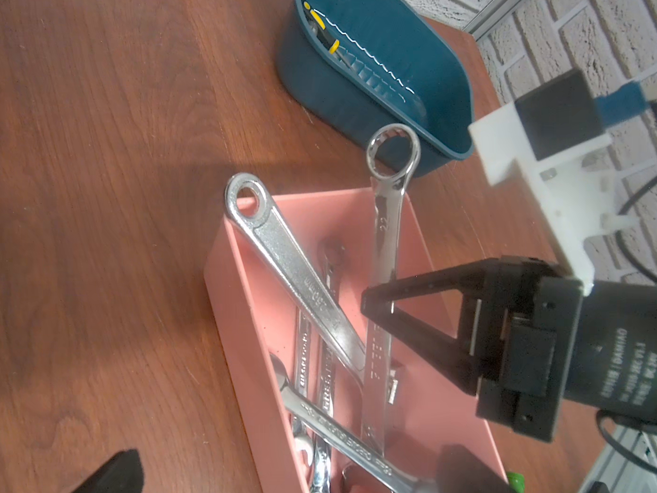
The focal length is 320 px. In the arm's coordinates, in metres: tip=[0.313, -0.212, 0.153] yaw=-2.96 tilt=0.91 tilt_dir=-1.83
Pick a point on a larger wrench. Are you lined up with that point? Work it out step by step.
Larger wrench: pixel (263, 227)
Going straight down, the gripper lands at: (192, 416)
Offset right in the picture ≈ 0.011 m
Offset up in the picture ≈ 0.097 m
Picture right, in the arm's axes = (cos(yaw), sin(yaw)) = (cos(-2.96), sin(-2.96)) = (-0.984, -0.181)
Picture up, in the arm's axes = (-sin(yaw), cos(yaw)) = (0.181, -0.984)
Move = offset right × picture right + offset up × picture up = 0.011 × (-0.984, -0.181) + 0.097 × (0.181, -0.984) = (0.007, -0.097) m
New position = tip + move = (0.313, -0.212) + (0.007, -0.097) = (0.320, -0.309) m
Distance to move = √(0.007² + (-0.097)²) = 0.097 m
Lined up (within 0.02 m)? 0.097 ≥ 0.02, so no
